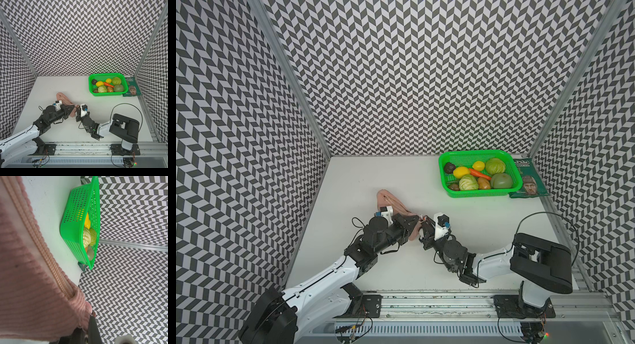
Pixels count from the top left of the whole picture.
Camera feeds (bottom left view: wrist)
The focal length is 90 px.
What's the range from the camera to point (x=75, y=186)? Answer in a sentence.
The distance between the lens and point (x=75, y=186) is 40.9 cm.
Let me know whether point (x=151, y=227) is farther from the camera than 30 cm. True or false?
True
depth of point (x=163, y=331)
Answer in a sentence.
Measured from the camera, point (x=163, y=331) is 62.9 cm away.
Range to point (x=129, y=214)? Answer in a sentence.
Looking through the camera, point (x=129, y=214) is about 57.8 cm away.
